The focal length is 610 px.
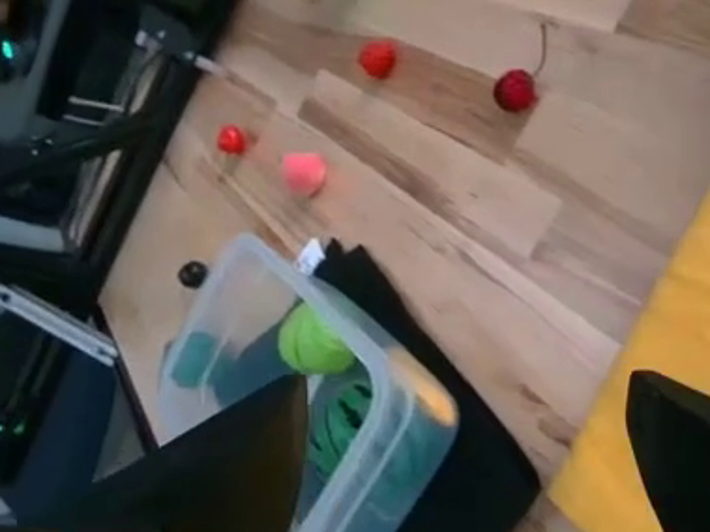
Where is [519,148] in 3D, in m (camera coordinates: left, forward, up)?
(-0.093, 0.337, 0.066)

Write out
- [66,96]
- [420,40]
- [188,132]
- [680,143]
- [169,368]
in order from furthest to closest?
[66,96], [188,132], [420,40], [169,368], [680,143]

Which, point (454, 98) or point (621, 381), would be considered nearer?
point (621, 381)

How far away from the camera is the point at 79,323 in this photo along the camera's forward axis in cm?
69.4

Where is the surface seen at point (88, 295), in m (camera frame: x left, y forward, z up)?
(0.308, 0.745, -0.035)

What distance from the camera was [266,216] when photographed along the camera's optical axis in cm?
51.6

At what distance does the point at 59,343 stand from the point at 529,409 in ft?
2.135

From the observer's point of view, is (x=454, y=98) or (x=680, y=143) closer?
(x=680, y=143)

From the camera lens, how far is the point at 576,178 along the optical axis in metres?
0.305

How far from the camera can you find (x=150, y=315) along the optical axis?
63.3cm

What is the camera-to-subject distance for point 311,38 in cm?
53.7

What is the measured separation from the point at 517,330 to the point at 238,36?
473mm

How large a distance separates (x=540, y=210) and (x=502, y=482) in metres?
0.141

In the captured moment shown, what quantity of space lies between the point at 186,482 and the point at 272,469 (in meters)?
0.021

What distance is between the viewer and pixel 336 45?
50.4 cm

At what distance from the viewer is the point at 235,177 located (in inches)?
22.63

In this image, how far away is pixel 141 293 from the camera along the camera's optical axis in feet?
2.182

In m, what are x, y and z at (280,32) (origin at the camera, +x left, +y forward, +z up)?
(0.067, 0.582, 0.215)

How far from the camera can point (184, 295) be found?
59.2 cm

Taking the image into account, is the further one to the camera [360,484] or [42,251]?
[42,251]

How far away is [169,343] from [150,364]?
53mm

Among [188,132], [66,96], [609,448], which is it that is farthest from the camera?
[66,96]

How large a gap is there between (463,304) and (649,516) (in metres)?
0.148
